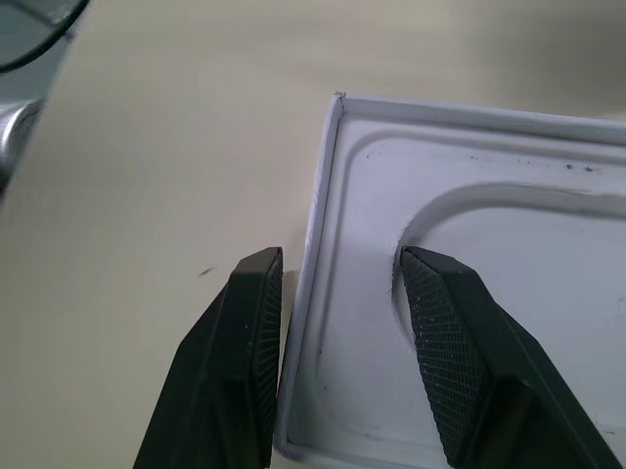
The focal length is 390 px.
Say which is nearer to the lens: the spot at (466, 282) or the spot at (446, 195).
the spot at (466, 282)
How far away does the spot at (439, 106) sit from the point where this was shot?
about 110mm
Kindly provide the distance between the spot at (503, 229) and the spot at (439, 106).
about 39mm
From the camera, how far is the spot at (503, 229)?
about 107mm
The spot at (297, 297) is how far from the camera?
about 94mm
distance camera the spot at (465, 112)
about 110mm
